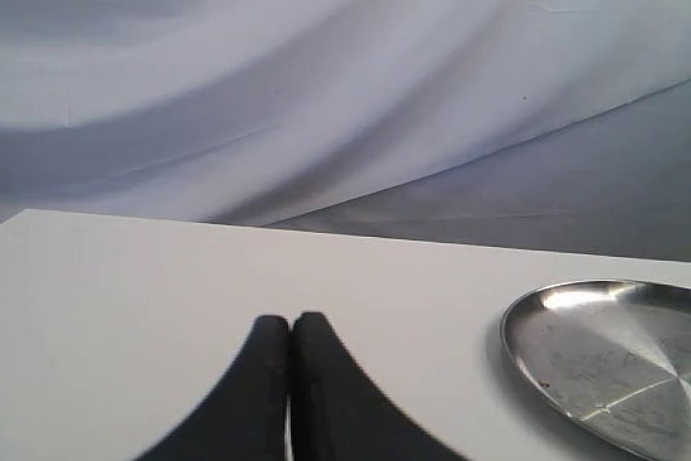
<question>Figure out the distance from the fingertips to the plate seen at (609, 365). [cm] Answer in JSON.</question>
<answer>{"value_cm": 42.0}</answer>
